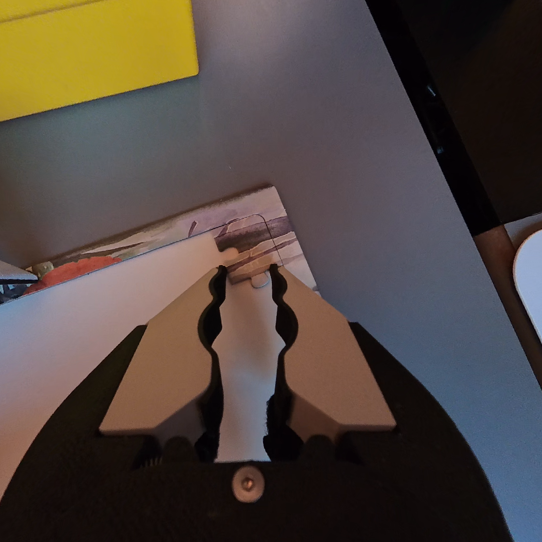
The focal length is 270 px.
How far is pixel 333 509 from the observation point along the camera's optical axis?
0.045 meters

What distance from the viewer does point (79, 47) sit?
5.67 inches

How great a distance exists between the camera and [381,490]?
0.156 ft

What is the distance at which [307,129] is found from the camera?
0.595 ft

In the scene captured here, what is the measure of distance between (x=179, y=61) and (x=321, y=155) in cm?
10.1

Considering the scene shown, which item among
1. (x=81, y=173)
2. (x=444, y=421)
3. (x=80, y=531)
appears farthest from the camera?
(x=81, y=173)

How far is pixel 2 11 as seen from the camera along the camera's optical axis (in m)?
0.120

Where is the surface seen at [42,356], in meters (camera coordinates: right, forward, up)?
(-0.124, 0.137, -0.046)

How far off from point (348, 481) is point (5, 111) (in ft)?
0.805

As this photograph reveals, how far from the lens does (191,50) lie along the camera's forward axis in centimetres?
16.7

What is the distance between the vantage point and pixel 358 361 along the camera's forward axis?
0.263 feet

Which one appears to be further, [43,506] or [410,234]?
[410,234]

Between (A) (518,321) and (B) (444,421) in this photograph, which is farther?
(A) (518,321)

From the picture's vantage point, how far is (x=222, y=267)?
0.477 ft

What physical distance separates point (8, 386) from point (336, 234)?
0.199m

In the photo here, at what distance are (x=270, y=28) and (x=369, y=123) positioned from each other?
0.093 meters

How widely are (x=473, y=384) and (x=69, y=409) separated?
0.600ft

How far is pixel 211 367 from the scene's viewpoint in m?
0.075

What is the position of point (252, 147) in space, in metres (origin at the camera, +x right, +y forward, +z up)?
(-0.012, 0.176, 0.075)

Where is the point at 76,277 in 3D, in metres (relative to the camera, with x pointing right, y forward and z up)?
(-0.110, 0.149, -0.004)

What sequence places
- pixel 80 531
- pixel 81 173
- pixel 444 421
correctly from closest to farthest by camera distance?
pixel 80 531 < pixel 444 421 < pixel 81 173

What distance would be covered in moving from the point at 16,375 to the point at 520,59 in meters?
0.360
